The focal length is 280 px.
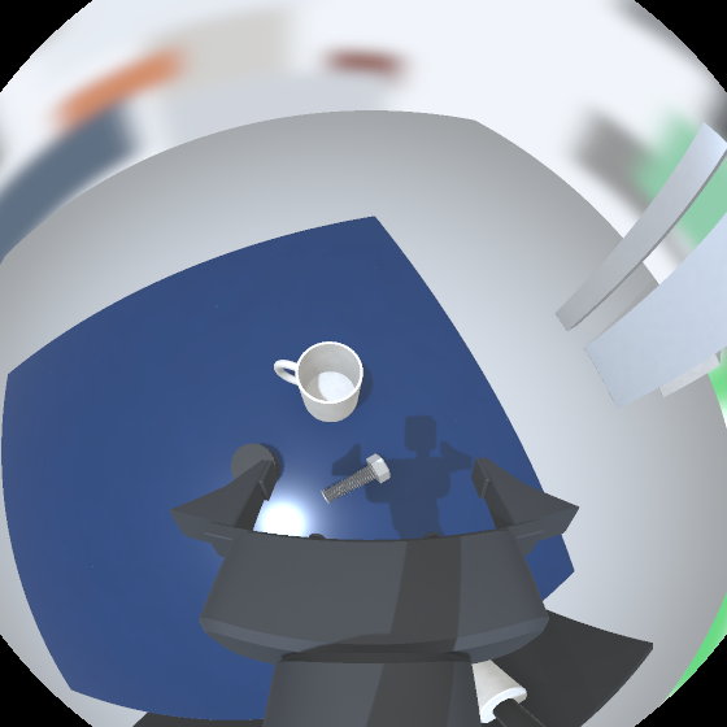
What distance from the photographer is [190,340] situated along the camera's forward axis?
40.2 cm

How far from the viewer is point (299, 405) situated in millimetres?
376

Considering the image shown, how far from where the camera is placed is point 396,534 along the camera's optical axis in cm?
31.2

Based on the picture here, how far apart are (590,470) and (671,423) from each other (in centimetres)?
134.7

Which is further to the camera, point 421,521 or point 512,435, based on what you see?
point 512,435

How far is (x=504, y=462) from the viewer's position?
36.2 centimetres

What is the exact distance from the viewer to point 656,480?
3.578 feet

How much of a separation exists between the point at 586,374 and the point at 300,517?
6.018ft

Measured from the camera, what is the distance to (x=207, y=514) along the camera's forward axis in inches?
3.23

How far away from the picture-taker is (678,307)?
0.757 meters

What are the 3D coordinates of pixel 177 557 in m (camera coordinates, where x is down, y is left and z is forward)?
(0.265, 0.255, 0.261)

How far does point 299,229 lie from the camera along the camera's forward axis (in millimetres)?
1662

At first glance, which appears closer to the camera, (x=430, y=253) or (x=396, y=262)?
(x=396, y=262)

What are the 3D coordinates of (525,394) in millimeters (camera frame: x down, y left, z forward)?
(158, -838, 1292)

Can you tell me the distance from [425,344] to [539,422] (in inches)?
46.38

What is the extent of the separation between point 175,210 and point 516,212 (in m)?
2.998

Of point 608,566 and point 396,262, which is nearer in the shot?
point 396,262

